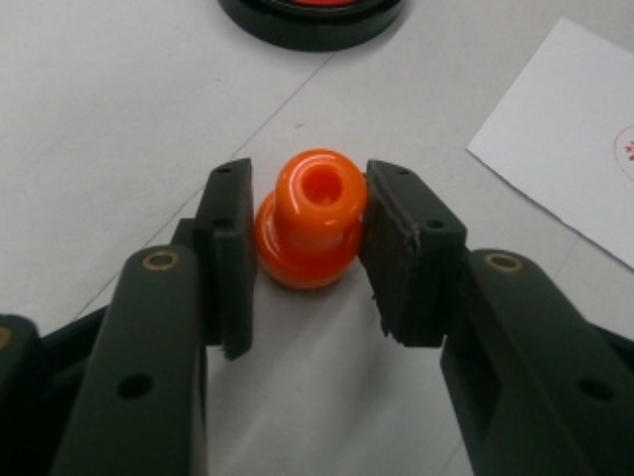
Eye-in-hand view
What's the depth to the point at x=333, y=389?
105mm.
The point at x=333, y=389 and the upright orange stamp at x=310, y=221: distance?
44mm.
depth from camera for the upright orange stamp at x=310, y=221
88mm.
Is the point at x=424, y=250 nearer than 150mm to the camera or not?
Yes.
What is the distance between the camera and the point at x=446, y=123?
136mm.
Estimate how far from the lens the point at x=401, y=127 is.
133mm.
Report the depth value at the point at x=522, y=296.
68mm.
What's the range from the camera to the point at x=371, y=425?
104mm.
